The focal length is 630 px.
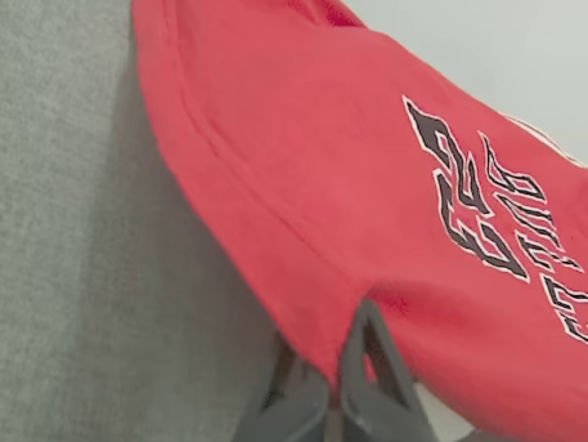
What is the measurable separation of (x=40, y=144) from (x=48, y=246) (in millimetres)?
34

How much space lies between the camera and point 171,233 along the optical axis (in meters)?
0.18

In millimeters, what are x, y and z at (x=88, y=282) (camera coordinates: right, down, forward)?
(-50, 15, 152)

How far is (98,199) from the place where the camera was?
0.17 metres

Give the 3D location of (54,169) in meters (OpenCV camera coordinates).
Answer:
(-0.063, -0.013, 0.168)

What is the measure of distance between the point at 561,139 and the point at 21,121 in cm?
64.1

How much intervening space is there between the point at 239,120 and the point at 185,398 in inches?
4.11

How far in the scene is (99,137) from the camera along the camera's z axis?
188mm

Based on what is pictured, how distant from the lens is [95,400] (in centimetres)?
13.5

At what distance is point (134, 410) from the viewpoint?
13.9 centimetres

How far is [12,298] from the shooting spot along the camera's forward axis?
5.41 inches

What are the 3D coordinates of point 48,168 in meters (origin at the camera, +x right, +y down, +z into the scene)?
(-0.064, -0.014, 0.167)

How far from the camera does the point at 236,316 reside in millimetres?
176

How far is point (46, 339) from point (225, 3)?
0.602 feet

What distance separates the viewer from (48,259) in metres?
0.15

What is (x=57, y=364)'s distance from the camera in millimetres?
134

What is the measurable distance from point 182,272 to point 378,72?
0.19 metres

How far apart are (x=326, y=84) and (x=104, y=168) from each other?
0.13 m
